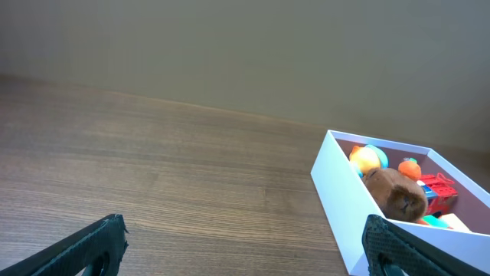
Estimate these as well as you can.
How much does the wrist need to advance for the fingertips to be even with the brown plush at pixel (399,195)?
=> 14.3 centimeters
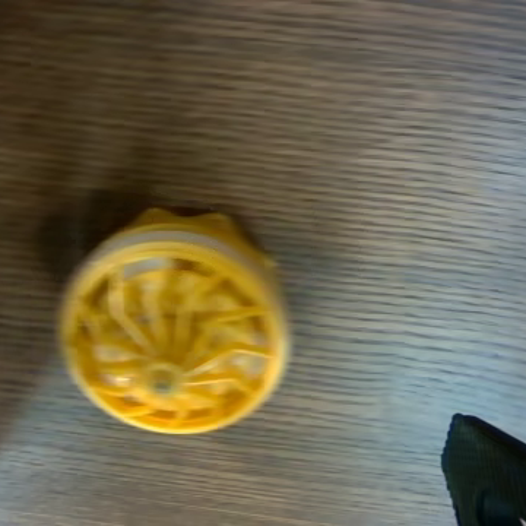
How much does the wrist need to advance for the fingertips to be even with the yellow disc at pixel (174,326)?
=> 1.6 centimeters
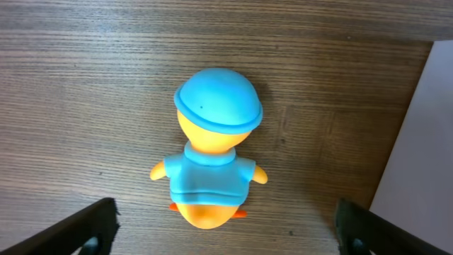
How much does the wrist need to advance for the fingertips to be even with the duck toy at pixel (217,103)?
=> 4.7 centimeters
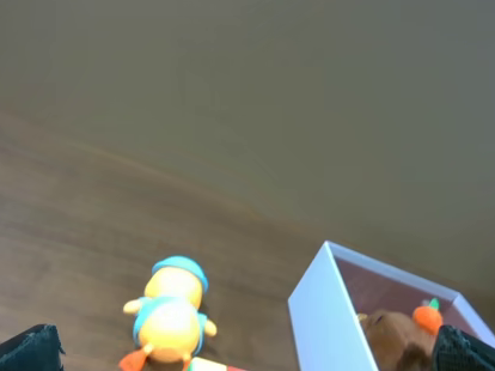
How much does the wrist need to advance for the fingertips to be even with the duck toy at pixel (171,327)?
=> 15.6 centimeters
